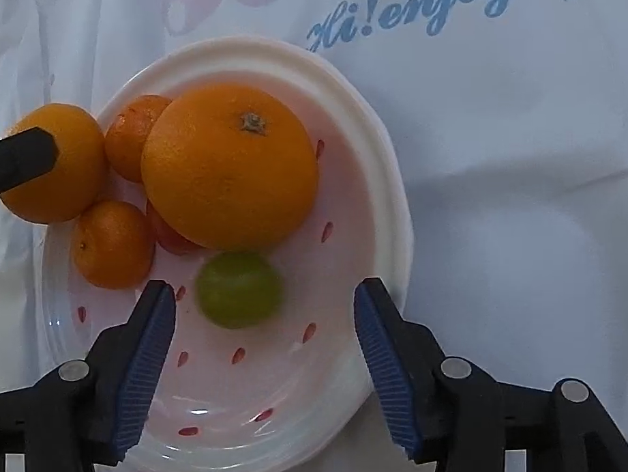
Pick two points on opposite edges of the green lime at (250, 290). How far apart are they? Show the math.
Physical size ≈ 3.3 cm
Edges: (195, 290), (283, 290)
Size in the image = 283 − 195 = 88 px
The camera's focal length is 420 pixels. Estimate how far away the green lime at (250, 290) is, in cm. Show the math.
Depth = focal length × physical size ÷ size in the image = 420 × 3.3 ÷ 88 = 15.8 cm
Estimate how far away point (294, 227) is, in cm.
15.3
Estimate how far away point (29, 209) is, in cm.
18.0
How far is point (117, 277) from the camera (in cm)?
19.0
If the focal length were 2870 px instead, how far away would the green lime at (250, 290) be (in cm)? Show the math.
Depth = focal length × physical size ÷ size in the image = 2870 × 3.3 ÷ 88 = 107.6 cm
